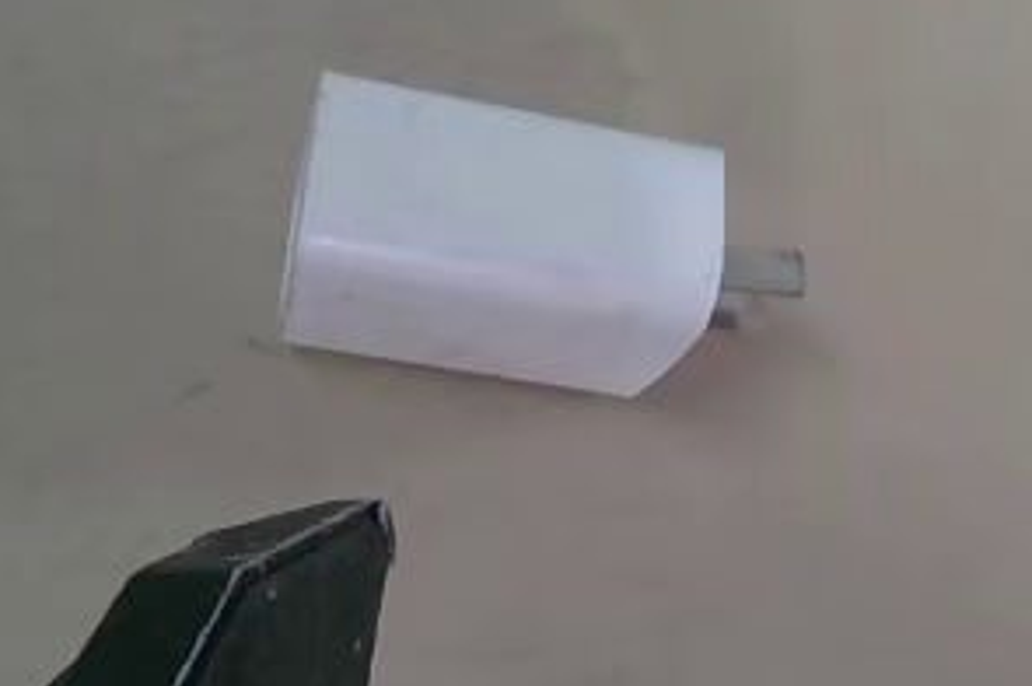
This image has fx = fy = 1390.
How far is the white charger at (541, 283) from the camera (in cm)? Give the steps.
Real size ≈ 2.8 cm
Edges: (527, 375), (568, 119)
Size in pixels = √((568 - 527)² + (375 - 119)²) = 259 px
Distance from the camera = focal length · real size / size in pixels = 1390 · 2.8 / 259 = 15.0 cm
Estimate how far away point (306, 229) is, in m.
0.136
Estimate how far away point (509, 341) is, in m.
0.149
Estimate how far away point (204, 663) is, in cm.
6.9
